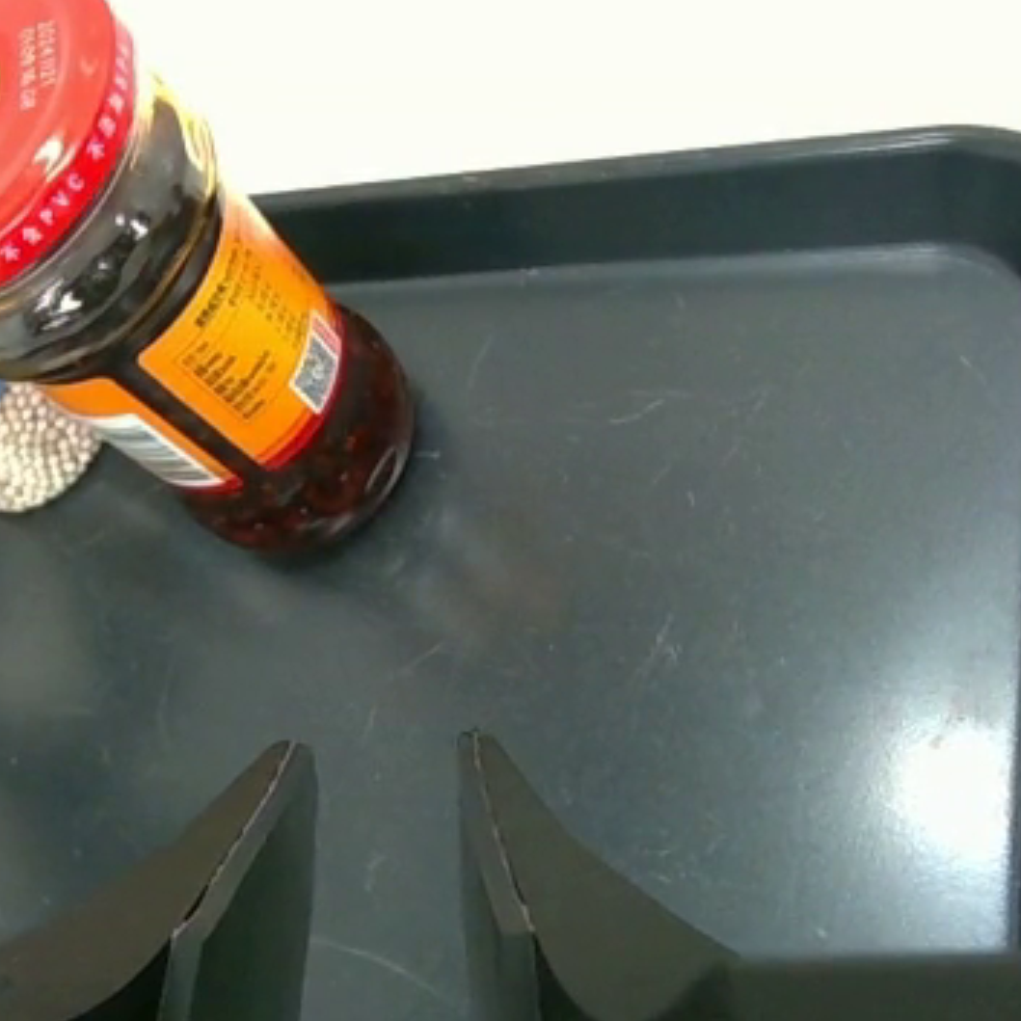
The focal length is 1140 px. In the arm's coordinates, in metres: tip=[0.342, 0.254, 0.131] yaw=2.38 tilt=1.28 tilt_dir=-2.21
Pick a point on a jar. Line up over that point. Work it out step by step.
Jar: pixel (21, 192)
Going straight down, the gripper lands at: (596, 885)
Gap right in the picture ≈ -0.048 m
Gap up in the picture ≈ 0.088 m
Picture right, in the arm's axes = (cos(yaw), sin(yaw)) = (cos(2.38), sin(2.38)) = (-0.724, 0.690)
Picture up, in the arm's axes = (-sin(yaw), cos(yaw)) = (-0.690, -0.724)
Move = gap right · picture right + gap up · picture up = -0.048 · (-0.724, 0.690) + 0.088 · (-0.690, -0.724) = (-0.026, -0.097) m
Target = tip + move = (0.342, 0.254) + (-0.026, -0.097) = (0.316, 0.157) m
Length of the move = √((-0.026)² + (-0.097)²) = 0.100 m
Lined up to begin with (within 0.02 m)? 0.100 ≥ 0.02, so no
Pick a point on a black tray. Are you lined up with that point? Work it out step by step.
Black tray: pixel (759, 524)
Going straight down, the gripper lands at: (596, 885)
Gap right in the picture ≈ 0.044 m
Gap up in the picture ≈ 0.076 m
Picture right, in the arm's axes = (cos(yaw), sin(yaw)) = (cos(2.38), sin(2.38)) = (-0.724, 0.690)
Picture up, in the arm's axes = (-sin(yaw), cos(yaw)) = (-0.690, -0.724)
Move = gap right · picture right + gap up · picture up = 0.044 · (-0.724, 0.690) + 0.076 · (-0.690, -0.724) = (-0.084, -0.025) m
Target = tip + move = (0.342, 0.254) + (-0.084, -0.025) = (0.258, 0.229) m
Length of the move = √((-0.084)² + (-0.025)²) = 0.088 m
Lined up (within 0.02 m)? 0.088 ≥ 0.02, so no
